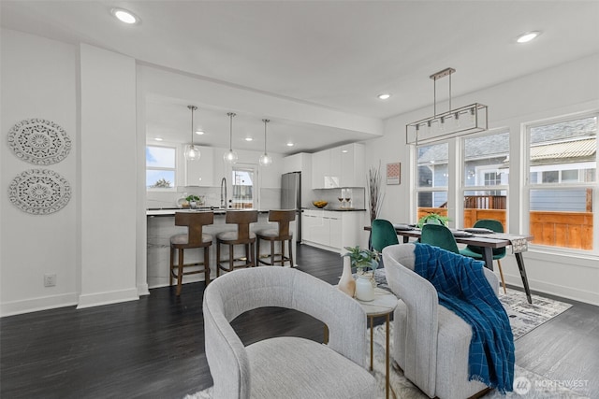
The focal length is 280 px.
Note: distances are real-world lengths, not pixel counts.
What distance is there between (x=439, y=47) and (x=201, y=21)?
2.26m

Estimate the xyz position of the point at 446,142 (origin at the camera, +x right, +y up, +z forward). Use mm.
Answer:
(2350, 910, 4477)

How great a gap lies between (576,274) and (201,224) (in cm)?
428

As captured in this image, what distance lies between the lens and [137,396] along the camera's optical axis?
159cm

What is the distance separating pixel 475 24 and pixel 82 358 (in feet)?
13.3

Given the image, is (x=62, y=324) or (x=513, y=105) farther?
(x=513, y=105)

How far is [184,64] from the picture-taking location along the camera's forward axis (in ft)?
10.4

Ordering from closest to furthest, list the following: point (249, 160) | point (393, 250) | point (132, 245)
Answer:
point (393, 250), point (132, 245), point (249, 160)

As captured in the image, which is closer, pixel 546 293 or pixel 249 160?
pixel 546 293

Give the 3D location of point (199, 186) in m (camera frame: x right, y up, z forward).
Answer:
(-2.40, 0.32, 6.76)

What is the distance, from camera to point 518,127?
3596 millimetres

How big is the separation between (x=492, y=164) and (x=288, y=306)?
3852 millimetres

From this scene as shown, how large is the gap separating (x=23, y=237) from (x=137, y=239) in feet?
3.10

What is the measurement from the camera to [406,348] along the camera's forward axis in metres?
1.69

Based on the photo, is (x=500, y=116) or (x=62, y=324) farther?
(x=500, y=116)

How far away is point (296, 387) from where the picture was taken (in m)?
1.03

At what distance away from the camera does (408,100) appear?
4.32 m

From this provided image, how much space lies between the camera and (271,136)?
6.00m

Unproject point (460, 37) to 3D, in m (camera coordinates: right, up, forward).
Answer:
(1.51, 1.51, 2.62)

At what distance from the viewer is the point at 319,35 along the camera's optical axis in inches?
103

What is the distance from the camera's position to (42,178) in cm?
274

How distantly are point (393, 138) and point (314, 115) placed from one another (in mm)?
1692

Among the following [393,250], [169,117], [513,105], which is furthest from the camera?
[169,117]
